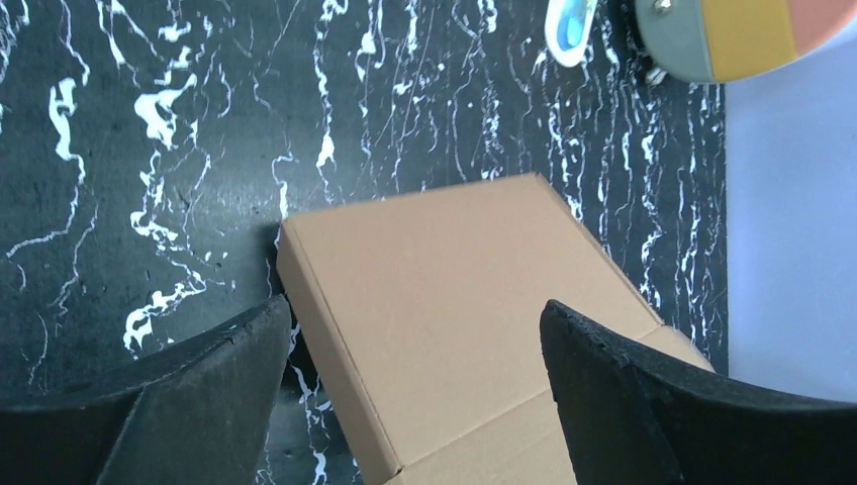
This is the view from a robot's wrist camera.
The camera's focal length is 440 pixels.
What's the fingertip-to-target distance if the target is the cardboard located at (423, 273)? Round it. Around 17 centimeters, I'd say.
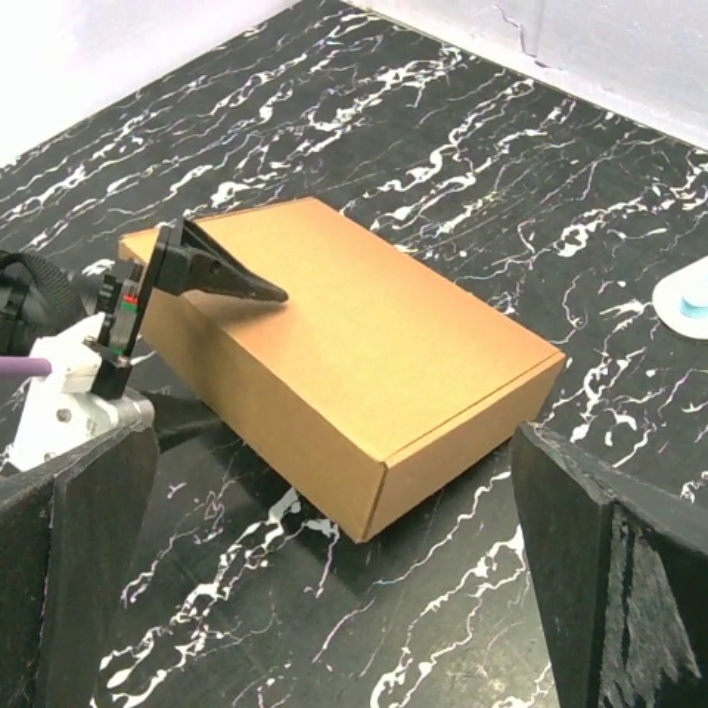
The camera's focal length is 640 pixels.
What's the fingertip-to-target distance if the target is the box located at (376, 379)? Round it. Around 22 centimeters, I'd say.
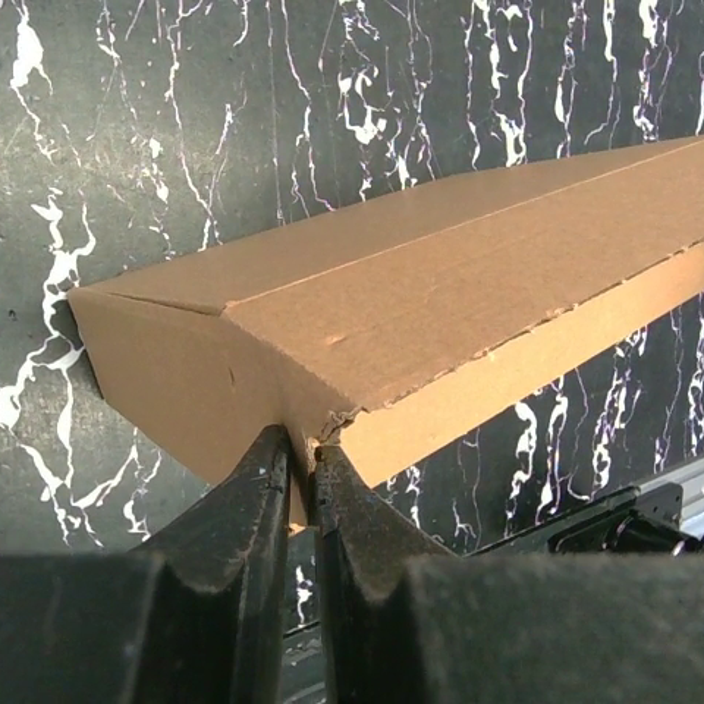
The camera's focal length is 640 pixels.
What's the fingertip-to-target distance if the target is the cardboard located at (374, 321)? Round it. Around 3 centimeters, I'd say.
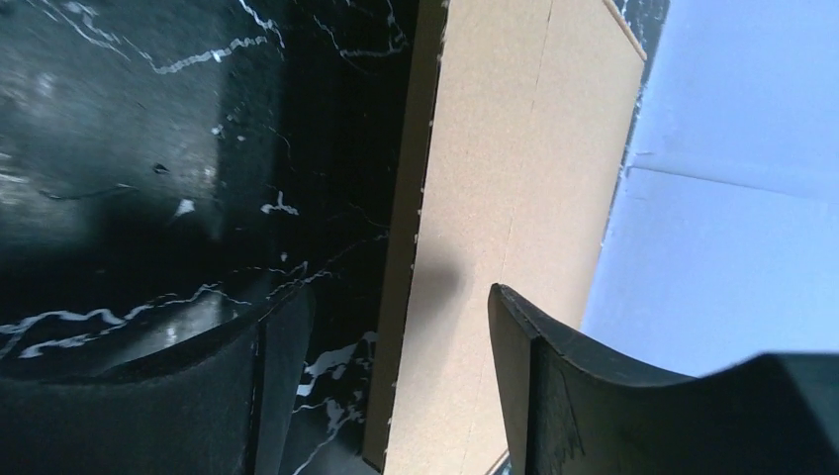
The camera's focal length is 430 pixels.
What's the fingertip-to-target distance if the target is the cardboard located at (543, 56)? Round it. Around 11 centimeters, I'd say.
